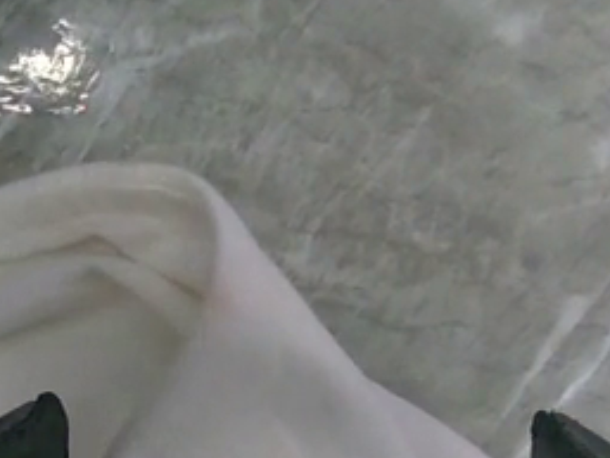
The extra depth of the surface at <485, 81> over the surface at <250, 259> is 32 mm.
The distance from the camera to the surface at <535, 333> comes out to 213 mm.
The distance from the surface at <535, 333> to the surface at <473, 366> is 17 mm.
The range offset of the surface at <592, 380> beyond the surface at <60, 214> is 52 mm.
